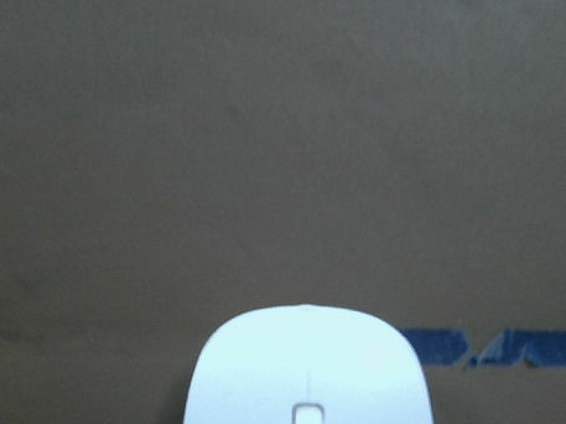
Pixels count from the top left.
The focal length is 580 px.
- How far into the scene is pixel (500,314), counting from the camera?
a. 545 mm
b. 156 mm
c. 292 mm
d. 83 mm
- b.
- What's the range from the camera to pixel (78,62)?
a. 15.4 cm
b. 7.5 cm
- a.
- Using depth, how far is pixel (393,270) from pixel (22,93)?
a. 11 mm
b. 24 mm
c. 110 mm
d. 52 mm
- c.
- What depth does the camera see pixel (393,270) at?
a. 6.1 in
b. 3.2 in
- a.
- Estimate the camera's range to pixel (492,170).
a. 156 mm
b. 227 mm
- a.
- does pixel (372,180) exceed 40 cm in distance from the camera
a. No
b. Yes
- a.
